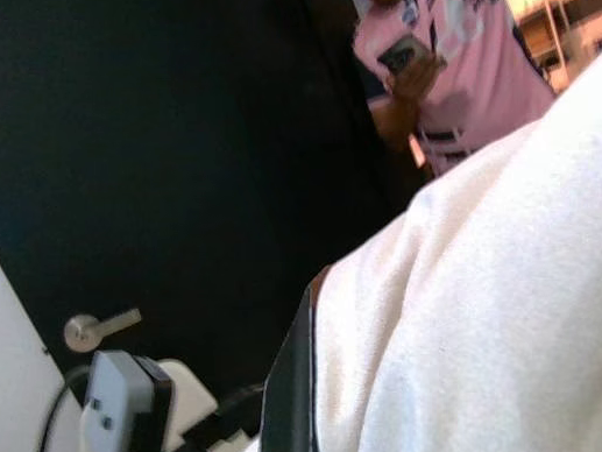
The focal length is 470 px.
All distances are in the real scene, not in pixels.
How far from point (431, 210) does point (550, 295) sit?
25 mm

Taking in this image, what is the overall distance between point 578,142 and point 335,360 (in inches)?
1.82

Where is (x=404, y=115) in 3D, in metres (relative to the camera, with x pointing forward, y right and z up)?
(1.030, 0.228, 0.242)

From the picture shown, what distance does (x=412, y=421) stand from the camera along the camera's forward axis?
62 millimetres

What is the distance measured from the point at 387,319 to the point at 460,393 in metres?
0.016

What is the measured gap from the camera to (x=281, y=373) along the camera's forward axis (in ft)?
0.257

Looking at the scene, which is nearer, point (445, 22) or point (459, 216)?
point (459, 216)

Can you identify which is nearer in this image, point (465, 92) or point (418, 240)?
point (418, 240)

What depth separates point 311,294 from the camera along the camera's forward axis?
0.085 m

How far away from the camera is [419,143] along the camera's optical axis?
1111mm

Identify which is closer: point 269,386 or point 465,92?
point 269,386

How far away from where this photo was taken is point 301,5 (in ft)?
3.546

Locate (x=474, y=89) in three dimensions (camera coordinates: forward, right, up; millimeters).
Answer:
(994, 370, 292)

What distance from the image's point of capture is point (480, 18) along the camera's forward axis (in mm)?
961

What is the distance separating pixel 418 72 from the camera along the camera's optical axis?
0.888 metres

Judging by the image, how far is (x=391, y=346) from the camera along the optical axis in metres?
0.068

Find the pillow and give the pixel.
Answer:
[518, 330]

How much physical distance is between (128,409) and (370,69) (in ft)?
3.137
